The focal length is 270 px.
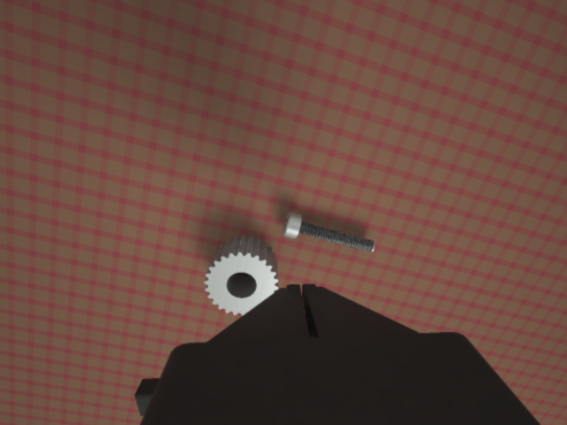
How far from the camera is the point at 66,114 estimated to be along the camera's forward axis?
14.7 cm

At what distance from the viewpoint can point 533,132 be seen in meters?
0.161

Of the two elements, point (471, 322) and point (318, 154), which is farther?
point (471, 322)

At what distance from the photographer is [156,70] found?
142mm

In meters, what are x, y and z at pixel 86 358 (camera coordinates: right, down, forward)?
(-0.143, 0.105, 0.199)

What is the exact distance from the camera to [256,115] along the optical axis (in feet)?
0.496

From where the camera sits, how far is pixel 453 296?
196mm

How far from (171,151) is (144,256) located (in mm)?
70

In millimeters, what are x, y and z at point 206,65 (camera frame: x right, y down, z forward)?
(-40, -76, 142)

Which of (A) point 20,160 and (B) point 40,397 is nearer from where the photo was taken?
(A) point 20,160

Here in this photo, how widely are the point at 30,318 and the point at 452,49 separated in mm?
307

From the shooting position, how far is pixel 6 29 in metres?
0.133

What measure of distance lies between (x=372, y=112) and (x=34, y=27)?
17.6 centimetres

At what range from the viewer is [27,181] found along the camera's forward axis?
6.18 inches

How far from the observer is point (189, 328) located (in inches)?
7.66

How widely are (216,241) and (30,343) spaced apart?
15.5 cm
